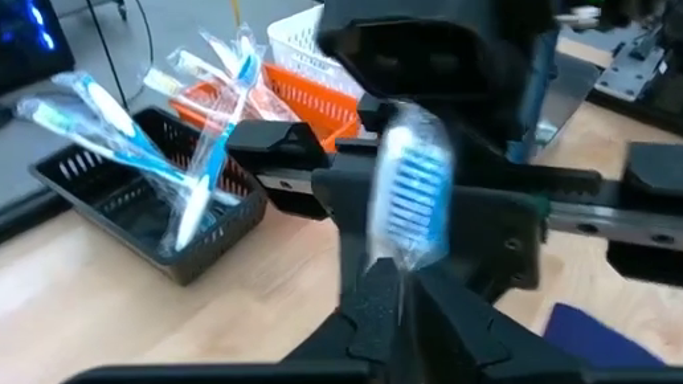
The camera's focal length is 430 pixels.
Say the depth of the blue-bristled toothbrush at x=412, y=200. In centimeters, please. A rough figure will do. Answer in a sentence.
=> The camera is separated from the blue-bristled toothbrush at x=412, y=200 by 12 centimeters.
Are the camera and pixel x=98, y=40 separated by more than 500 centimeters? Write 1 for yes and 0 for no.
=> 0
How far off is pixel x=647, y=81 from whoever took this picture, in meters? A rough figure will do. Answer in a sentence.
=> The distance between the lens and pixel x=647, y=81 is 0.52 meters.
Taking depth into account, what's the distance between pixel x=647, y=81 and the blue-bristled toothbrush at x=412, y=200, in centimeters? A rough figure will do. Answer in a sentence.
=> Measured point to point, pixel x=647, y=81 and the blue-bristled toothbrush at x=412, y=200 are 56 centimeters apart.
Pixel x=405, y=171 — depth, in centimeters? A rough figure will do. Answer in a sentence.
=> From the lens, pixel x=405, y=171 is about 13 centimeters away.
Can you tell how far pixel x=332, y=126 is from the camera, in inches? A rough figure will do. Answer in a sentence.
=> Pixel x=332, y=126 has a depth from the camera of 17 inches.
